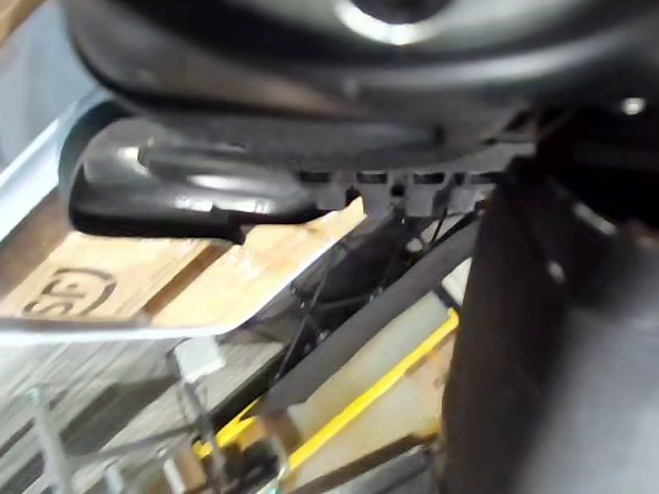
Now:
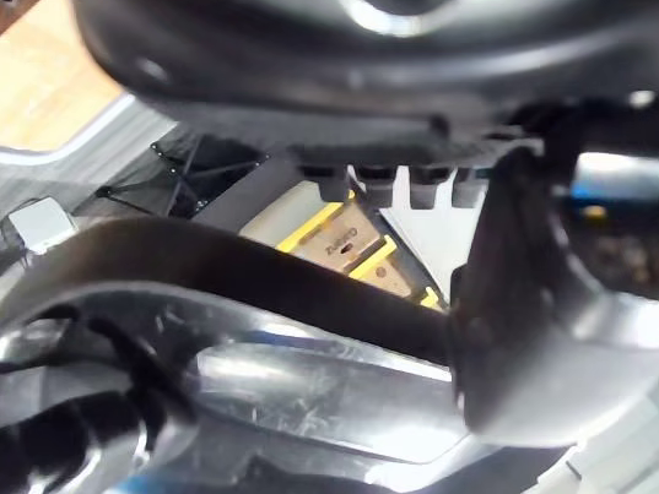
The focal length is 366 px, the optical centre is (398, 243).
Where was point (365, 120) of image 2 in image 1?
on the gripper
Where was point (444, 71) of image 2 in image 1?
moved
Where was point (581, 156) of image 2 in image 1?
moved
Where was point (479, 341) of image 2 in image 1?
on the gripper
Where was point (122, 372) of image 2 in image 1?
out of view
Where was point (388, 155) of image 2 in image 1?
on the gripper
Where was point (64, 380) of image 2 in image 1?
out of view
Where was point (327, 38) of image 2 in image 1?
on the gripper
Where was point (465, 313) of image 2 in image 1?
on the gripper
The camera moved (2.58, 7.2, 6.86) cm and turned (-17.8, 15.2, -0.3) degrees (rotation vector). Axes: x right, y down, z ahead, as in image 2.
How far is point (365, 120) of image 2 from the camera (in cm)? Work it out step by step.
In image 1: it moves with the camera, so can't triangulate
Depth by eye: about 4.9 cm
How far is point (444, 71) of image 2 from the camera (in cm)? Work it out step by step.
In image 1: it moved, so can't triangulate
Depth by eye: about 4.2 cm
